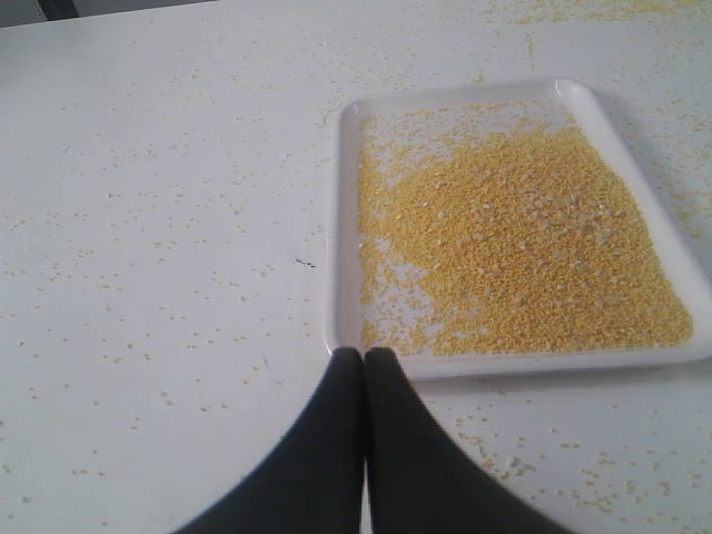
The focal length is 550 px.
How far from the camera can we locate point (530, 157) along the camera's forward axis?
37.2 centimetres

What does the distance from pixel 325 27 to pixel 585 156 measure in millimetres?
321

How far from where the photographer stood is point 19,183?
42.0 centimetres

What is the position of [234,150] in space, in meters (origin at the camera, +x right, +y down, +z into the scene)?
(-0.093, -0.071, 0.425)

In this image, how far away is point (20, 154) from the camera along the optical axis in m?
0.451

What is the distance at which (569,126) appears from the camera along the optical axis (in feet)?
1.294

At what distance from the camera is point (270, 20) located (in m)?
0.597

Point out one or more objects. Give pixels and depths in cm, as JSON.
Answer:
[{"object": "white tray", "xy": [344, 221], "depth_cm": 34.6}]

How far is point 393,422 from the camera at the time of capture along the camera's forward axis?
85 mm

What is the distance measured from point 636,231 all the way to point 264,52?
1.264 ft

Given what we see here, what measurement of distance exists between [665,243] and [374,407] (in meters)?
0.271

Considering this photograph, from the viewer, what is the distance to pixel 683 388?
248 mm

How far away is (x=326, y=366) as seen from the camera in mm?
276

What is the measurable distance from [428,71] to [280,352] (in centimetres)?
30.3

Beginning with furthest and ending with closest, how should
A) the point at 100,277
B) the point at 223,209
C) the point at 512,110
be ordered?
the point at 512,110
the point at 223,209
the point at 100,277

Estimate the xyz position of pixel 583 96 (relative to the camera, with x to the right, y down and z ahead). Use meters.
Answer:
(0.169, -0.108, 0.409)

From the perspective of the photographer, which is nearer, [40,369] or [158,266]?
[40,369]

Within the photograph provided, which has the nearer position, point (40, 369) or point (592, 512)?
point (592, 512)
